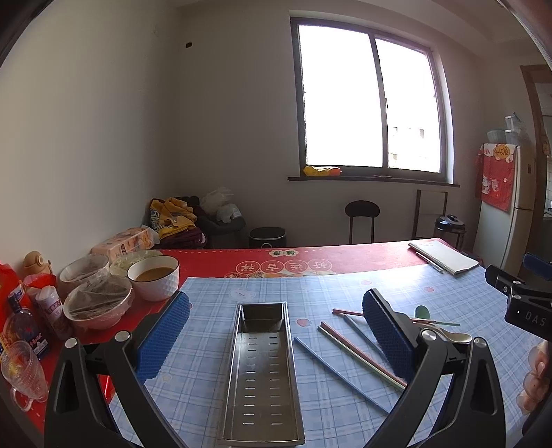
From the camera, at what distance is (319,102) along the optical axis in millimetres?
1385

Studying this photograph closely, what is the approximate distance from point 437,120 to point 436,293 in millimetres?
1845

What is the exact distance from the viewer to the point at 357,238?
1.464 m

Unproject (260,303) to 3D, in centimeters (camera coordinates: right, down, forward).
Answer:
(-3.1, 15.7, 40.1)

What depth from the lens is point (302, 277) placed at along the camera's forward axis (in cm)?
56.7

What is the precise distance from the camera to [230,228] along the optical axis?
120.8 cm

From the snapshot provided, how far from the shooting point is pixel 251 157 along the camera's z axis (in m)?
1.361

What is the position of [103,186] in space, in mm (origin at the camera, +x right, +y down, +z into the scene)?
(-694, -158, 643)

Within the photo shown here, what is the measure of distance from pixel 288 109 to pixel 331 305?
1.271 metres

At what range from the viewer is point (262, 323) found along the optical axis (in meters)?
0.394

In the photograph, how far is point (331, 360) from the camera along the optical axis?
295 millimetres

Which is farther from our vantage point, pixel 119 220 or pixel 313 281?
pixel 119 220

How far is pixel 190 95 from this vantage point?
1223mm

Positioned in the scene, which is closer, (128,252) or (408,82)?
(128,252)

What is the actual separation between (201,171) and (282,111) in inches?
26.83

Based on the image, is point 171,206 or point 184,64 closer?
point 171,206

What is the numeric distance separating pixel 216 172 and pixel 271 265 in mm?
952
